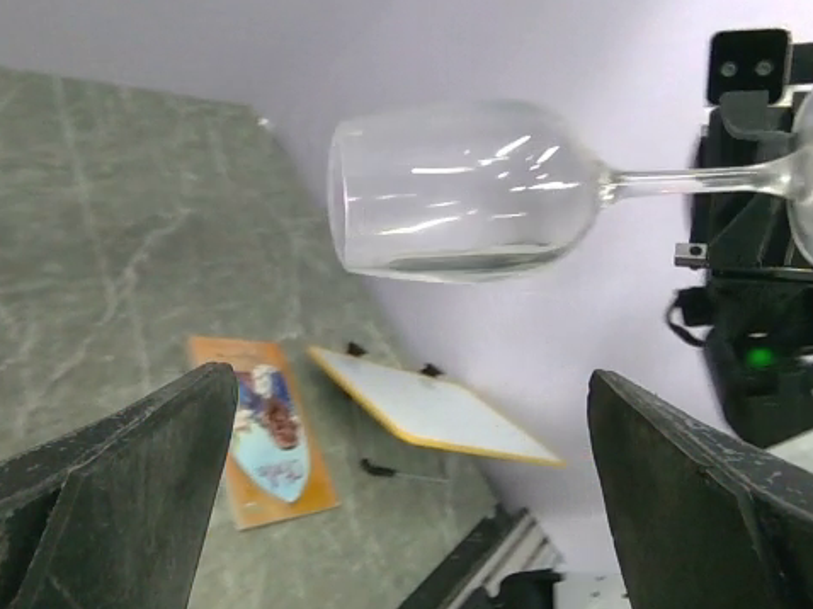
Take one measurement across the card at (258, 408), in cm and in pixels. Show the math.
Actual span ≈ 19.7 cm
Opposite edges: (239, 340), (288, 517)
Apparent span = √((288 - 239)² + (517 - 340)²) = 184 px
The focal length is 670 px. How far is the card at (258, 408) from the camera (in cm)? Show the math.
Distance = focal length · actual span / apparent span = 670 · 19.7 / 184 = 71.7 cm
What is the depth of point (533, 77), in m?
0.867
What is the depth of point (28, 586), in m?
0.075
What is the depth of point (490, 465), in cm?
97.4
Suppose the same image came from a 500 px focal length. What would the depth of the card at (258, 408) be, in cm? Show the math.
Distance = focal length · actual span / apparent span = 500 · 19.7 / 184 = 53.5 cm
